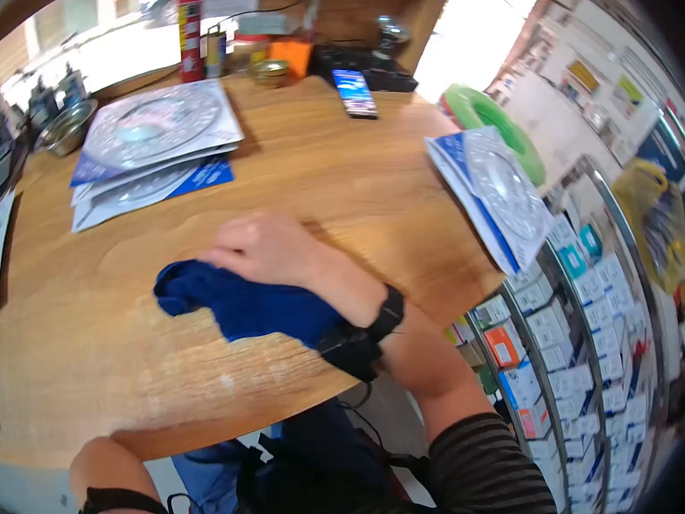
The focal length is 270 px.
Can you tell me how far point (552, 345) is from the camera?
61.6cm

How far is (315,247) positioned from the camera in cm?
24.7

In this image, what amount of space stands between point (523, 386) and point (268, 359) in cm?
96.1

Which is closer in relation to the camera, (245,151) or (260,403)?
(260,403)

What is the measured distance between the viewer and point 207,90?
39.3 centimetres

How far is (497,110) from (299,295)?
1184mm

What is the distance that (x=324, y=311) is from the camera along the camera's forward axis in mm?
285

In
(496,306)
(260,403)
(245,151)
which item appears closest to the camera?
(260,403)

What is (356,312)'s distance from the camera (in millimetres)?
250

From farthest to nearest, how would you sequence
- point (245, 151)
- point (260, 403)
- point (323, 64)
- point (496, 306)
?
point (496, 306)
point (323, 64)
point (245, 151)
point (260, 403)

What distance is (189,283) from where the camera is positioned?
0.806 ft

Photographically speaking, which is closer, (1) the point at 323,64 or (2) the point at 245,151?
(2) the point at 245,151

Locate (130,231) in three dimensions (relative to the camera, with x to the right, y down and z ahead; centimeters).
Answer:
(-28.4, -3.5, 27.1)

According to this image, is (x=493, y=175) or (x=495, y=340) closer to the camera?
(x=493, y=175)

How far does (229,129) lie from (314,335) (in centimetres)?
32.1

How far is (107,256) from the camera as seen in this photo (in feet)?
0.814

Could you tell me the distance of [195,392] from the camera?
0.720ft

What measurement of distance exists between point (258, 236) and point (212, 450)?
470 mm

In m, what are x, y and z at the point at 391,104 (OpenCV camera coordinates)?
(0.152, -0.441, 0.673)

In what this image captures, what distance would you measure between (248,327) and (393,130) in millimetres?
499

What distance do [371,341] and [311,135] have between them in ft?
1.237

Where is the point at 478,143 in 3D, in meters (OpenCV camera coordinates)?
(0.285, -0.231, 0.460)

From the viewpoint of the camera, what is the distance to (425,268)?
1.216 feet
